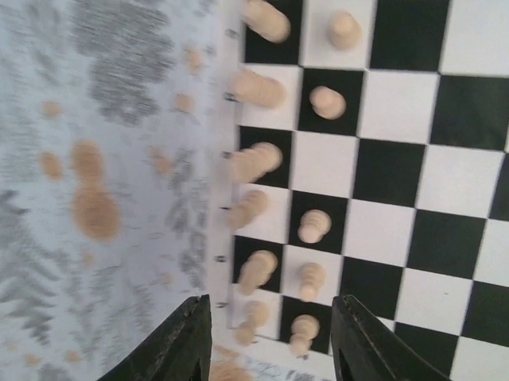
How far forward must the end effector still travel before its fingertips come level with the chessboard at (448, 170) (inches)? 4.1in
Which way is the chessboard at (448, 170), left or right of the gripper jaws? Right
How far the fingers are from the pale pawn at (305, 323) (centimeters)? 14.8cm
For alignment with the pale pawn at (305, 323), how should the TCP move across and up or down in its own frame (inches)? 1.0in right; 4.2in down
